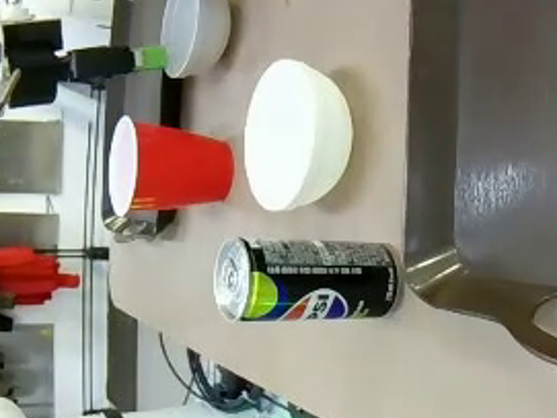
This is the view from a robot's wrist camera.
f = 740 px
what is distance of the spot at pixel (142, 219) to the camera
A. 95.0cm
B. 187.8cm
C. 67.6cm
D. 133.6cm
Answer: A
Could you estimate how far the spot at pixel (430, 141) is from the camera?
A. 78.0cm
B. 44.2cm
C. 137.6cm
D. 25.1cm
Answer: B
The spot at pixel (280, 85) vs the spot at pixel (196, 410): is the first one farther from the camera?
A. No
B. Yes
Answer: A
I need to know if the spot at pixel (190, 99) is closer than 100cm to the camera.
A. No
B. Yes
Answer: B
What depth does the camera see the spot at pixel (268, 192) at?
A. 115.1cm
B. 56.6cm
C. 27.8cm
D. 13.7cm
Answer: B
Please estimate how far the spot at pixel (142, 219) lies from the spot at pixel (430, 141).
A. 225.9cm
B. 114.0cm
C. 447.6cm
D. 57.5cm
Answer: D
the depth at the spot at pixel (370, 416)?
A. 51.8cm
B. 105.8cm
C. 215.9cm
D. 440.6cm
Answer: A
